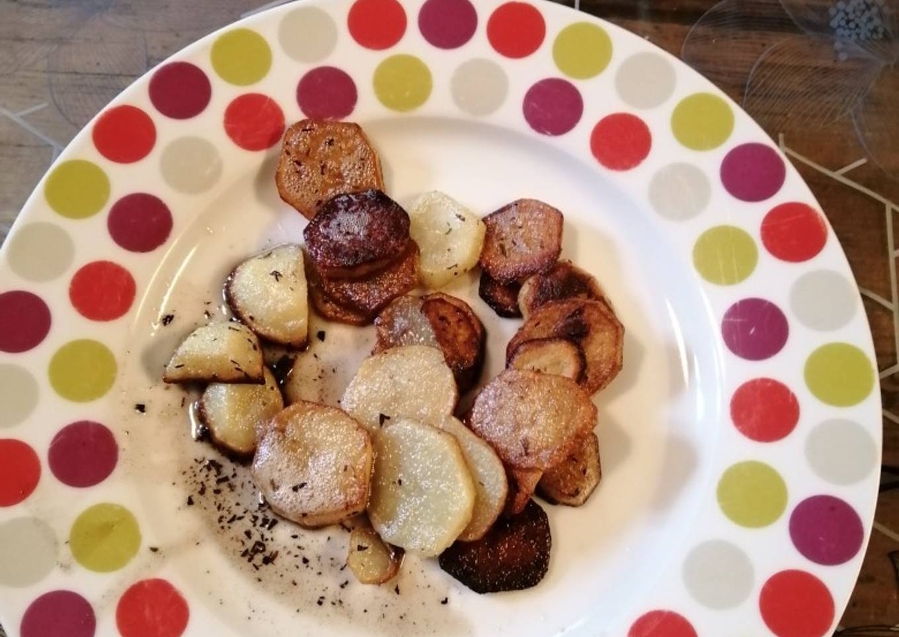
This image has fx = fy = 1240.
please estimate depth for the fried potato slice located at (419,487)
Use cm. 38.8
how far away is the golden potato slice located at (531,417) from the fried potato slice located at (419,487)
Use cm. 4.2
Which one's nearer, the point at (630,8) or the point at (303,418)? point at (303,418)
how about the golden potato slice located at (531,417), is it farther than 100 cm from the camera no
What's the distance to the point at (468,326) from the camera position? Use cm. 41.4
